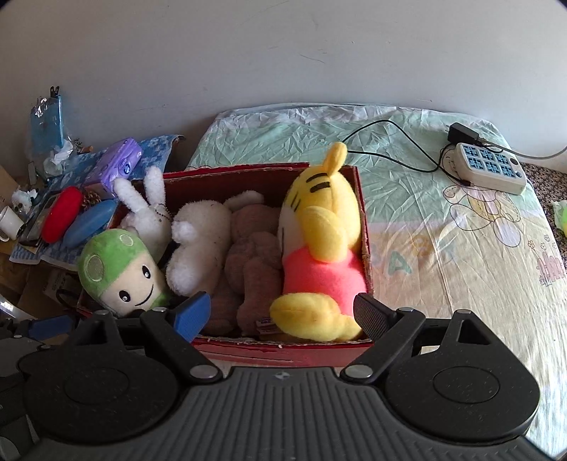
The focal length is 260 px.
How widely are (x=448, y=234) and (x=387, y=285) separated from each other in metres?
0.14

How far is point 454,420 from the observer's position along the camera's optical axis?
35mm

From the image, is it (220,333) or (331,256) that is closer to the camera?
(331,256)

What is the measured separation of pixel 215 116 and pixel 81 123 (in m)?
0.52

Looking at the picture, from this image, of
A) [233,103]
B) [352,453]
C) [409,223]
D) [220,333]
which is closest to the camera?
[352,453]

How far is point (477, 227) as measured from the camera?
1.132ft

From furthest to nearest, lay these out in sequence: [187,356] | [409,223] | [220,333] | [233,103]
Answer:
[233,103] → [409,223] → [220,333] → [187,356]

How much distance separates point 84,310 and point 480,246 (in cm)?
52.1

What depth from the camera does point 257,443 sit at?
36 millimetres

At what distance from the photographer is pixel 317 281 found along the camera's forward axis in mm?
186

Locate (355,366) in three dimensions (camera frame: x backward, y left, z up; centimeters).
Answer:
(-5.9, -1.8, -3.4)

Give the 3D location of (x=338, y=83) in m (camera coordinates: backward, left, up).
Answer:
(-0.537, -0.126, 0.343)

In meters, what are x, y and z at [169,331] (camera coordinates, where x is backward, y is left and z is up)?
(-0.076, 0.037, -0.032)

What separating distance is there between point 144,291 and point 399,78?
2.083 feet

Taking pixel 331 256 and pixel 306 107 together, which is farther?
pixel 306 107

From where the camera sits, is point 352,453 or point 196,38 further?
point 196,38

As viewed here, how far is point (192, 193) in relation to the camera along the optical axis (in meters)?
0.30

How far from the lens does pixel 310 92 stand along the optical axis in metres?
0.57

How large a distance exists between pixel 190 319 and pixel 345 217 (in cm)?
14.1

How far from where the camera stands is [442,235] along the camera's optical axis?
1.133ft

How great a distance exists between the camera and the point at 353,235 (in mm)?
207

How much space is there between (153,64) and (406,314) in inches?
28.89

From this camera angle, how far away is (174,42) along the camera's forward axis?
472mm
